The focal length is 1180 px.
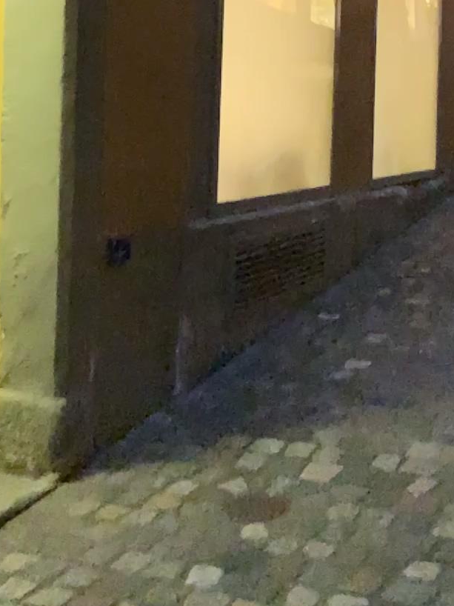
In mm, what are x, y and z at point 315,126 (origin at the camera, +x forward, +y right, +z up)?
(4904, 368, 738)

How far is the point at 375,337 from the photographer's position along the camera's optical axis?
4.21m

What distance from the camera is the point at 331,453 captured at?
325 centimetres

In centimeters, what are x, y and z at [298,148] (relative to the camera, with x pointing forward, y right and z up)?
(474, 29, 62)

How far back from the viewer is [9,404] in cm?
335

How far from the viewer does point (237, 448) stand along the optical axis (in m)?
3.35

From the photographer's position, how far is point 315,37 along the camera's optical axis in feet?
15.7

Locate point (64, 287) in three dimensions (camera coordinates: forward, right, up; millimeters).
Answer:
(3235, -433, 45)

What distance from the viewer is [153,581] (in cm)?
265

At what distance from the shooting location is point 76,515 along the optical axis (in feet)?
9.91

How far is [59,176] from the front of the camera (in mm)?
3171

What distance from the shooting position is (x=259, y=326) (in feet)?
14.5
